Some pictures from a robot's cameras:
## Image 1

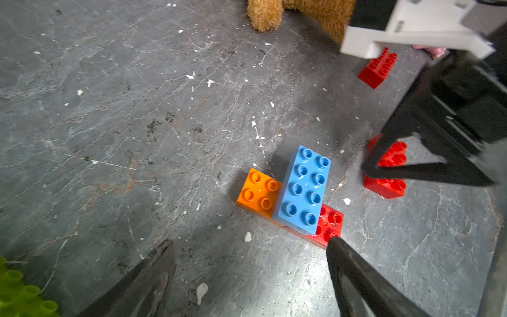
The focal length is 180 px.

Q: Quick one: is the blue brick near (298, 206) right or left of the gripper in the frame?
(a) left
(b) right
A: b
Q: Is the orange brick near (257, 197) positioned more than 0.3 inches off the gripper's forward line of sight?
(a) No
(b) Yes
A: b
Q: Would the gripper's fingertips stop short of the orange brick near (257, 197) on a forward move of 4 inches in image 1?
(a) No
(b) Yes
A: a
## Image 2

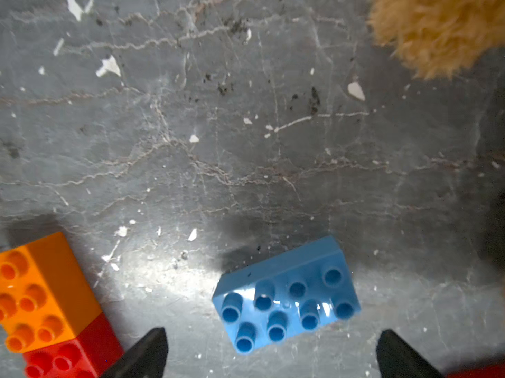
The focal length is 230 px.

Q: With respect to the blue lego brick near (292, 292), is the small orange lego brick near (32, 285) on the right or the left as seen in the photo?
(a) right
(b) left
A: b
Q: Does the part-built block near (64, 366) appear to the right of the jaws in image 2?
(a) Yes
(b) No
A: b
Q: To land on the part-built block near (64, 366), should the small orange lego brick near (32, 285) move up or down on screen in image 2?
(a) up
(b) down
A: b
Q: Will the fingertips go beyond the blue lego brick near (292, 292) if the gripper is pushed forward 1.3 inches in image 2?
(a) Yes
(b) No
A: a
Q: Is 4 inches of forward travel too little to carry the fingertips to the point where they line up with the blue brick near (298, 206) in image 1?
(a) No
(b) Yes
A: a
